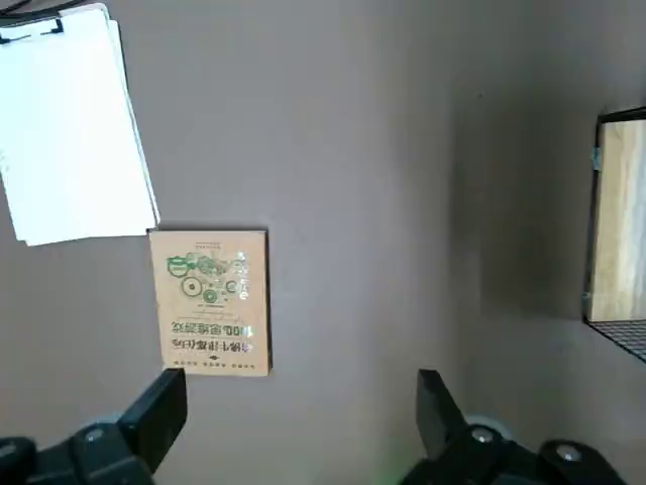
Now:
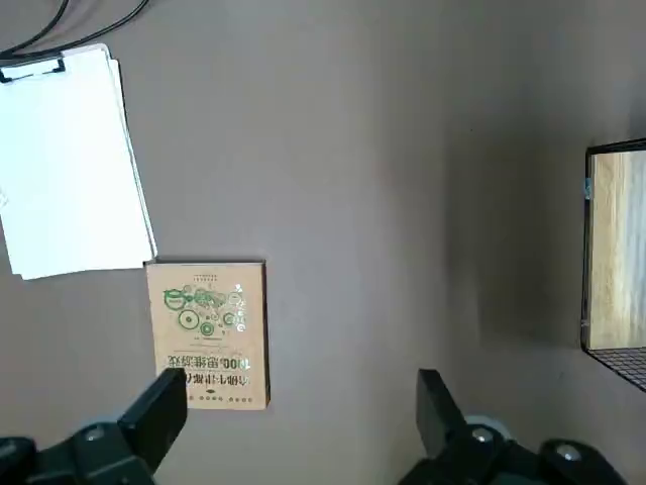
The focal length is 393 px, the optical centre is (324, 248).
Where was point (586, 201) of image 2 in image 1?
[595, 172]
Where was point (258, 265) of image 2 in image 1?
[261, 233]
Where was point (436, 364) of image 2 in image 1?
[437, 334]
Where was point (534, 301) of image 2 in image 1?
[537, 273]
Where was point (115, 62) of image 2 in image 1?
[115, 22]
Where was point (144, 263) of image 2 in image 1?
[147, 230]
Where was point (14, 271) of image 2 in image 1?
[18, 237]
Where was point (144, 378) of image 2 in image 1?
[149, 344]
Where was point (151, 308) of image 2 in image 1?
[155, 275]
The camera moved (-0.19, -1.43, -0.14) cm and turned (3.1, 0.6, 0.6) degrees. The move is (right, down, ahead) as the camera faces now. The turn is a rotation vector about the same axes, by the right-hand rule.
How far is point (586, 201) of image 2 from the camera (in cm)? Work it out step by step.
In image 1: (595, 172)
Lens distortion: small
Corrected for the turn = (595, 172) rotated by (-3.1, -0.6, -0.6) degrees = (586, 192)
Shift in y = 192 - 201 = -9 px, too small to triangulate
Estimated depth: about 55.1 cm
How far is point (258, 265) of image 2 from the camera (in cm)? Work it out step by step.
In image 1: (261, 233)
Lens distortion: small
Corrected for the turn = (261, 233) rotated by (-3.1, -0.6, -0.6) degrees = (257, 255)
Shift in y = 255 - 265 = -10 px
Pixels from centre = 255 - 248 = 7 px
Depth = (focal length * move down - pixels from centre * move ahead) / shift = (393 * (-1.43) - 7 * (-0.14)) / (-10) = (-561.99 - (-0.98)) / (-10) = -561.01 / (-10) = 56.1 cm
